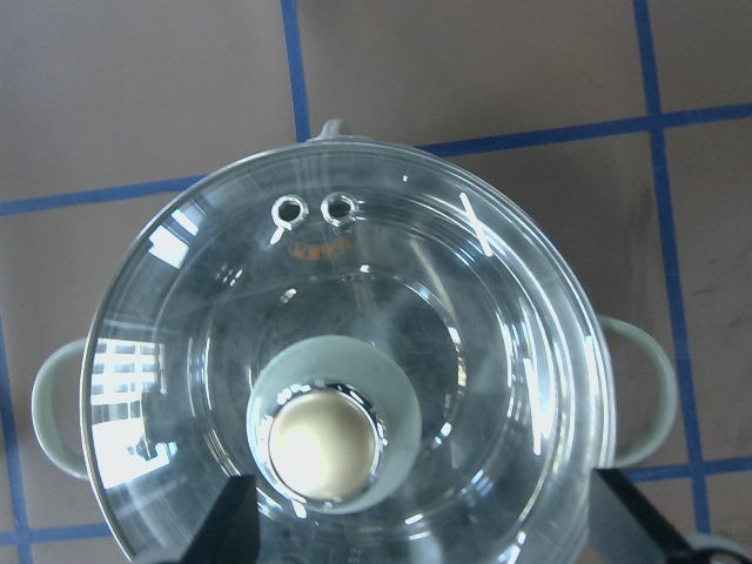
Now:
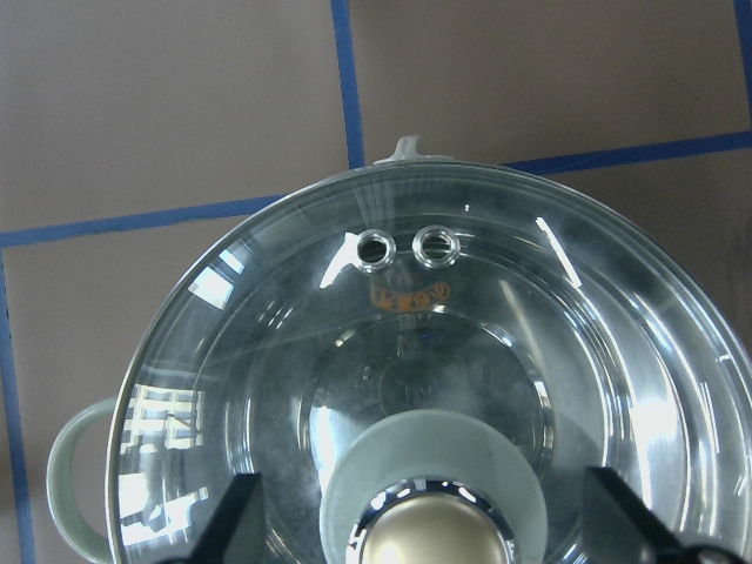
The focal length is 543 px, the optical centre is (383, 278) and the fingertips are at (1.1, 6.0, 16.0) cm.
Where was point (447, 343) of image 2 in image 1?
[376, 298]
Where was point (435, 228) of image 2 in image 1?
[339, 194]
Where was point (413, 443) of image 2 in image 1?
[316, 357]
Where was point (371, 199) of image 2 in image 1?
[292, 171]
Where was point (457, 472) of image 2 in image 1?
[349, 379]
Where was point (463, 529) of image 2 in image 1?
[348, 417]
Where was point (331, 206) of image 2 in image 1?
[261, 177]
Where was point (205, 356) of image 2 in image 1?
[160, 310]
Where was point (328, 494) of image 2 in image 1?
[252, 399]
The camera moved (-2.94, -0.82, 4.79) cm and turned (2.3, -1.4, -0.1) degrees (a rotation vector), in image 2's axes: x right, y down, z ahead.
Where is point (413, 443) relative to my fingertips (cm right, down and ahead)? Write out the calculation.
Same point in image 1: (316, 357)
Lens distortion: small
With the camera's turn undone = (316, 357) rotated by (-2.3, 1.4, 0.1) degrees = (329, 379)
Parallax in x = 329 - 413 = -84 px
Pixels from centre = 329 - 383 = -54 px
Depth = (focal length · move right - pixels from centre · move ahead) / parallax = (543 · (-2.94) - (-54) · 4.79) / (-84) = (-1596.42 - (-258.66)) / (-84) = -1337.76 / (-84) = 15.9 cm
Right of the camera = (x - centre x) · depth / focal length = (413 - 383) · 15.9 / 543 = 0.9 cm
Down from the camera = (y - centre y) · depth / focal length = (443 - 278) · 15.9 / 543 = 4.8 cm
From the fingertips = (right, down, depth) - fingertips = (0.9, 4.8, 15.9) - (1.1, 6.0, 16.0) = (-0.2, -1.2, -0.1) cm
If I closed now, would that point be between the fingertips? maybe
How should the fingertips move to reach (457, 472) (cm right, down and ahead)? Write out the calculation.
Same point in image 1: (349, 379)
Lens distortion: small
With the camera's turn undone = (349, 379) rotated by (-2.3, 1.4, 0.1) degrees = (362, 402)
Parallax in x = 362 - 457 = -95 px
Pixels from centre = 362 - 383 = -21 px
Depth = (focal length · move right - pixels from centre · move ahead) / parallax = (543 · (-2.94) - (-21) · 4.79) / (-95) = (-1596.42 - (-100.59)) / (-95) = -1495.83 / (-95) = 15.7 cm
Right of the camera = (x - centre x) · depth / focal length = (457 - 383) · 15.7 / 543 = 2.1 cm
Down from the camera = (y - centre y) · depth / focal length = (472 - 278) · 15.7 / 543 = 5.6 cm
From the fingertips = (right, down, depth) - fingertips = (2.1, 5.6, 15.7) - (1.1, 6.0, 16.0) = (1.0, -0.4, -0.3) cm
If I closed now, would that point be between the fingertips? yes
